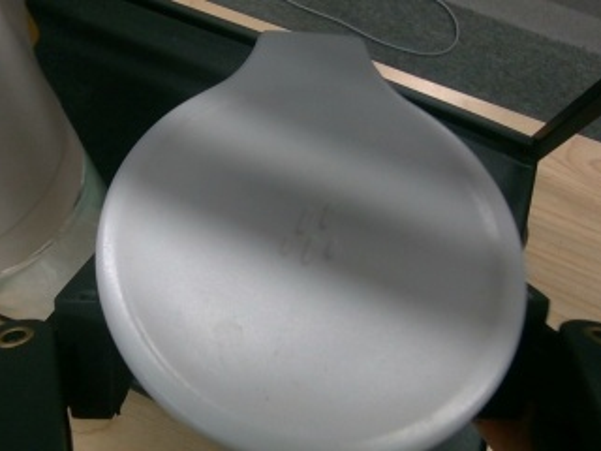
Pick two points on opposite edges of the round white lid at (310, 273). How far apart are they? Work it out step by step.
Actual span ≈ 7.2 cm
Endpoints: (160, 123), (463, 426)
Span in pixels = √((463 − 160)² + (426 − 123)²) = 429 px
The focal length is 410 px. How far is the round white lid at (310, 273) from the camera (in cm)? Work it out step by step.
Distance from the camera = focal length × actual span ÷ span in pixels = 410 × 7.2 ÷ 429 = 6.9 cm
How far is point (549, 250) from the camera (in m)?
0.217
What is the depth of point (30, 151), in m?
0.086
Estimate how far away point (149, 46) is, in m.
0.244
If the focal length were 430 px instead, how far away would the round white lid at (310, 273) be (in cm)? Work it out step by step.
Distance from the camera = focal length × actual span ÷ span in pixels = 430 × 7.2 ÷ 429 = 7.2 cm
